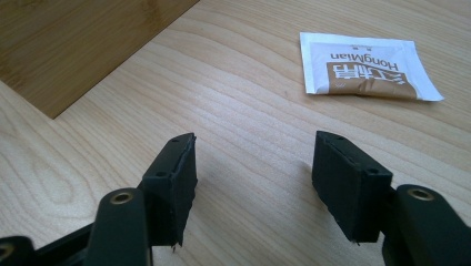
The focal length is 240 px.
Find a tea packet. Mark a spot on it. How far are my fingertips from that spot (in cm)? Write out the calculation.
Where the fingertips would meet: pixel (254, 147), depth ~ 11.2 cm
Tea packet: pixel (370, 67), depth ~ 12.9 cm
Forward = object depth - fingertip depth = 12.9 - 11.2 = 1.7 cm
Right of the fingertips ~ 6.4 cm
Down from the fingertips ~ -4.2 cm
Straight-line distance = sqrt(forward**2 + right**2 + down**2) = sqrt(1.7**2 + 6.4**2 + (-4.2)**2) = 7.8 cm
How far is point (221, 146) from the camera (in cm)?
11.8
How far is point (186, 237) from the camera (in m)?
0.10
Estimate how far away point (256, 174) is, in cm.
11.0
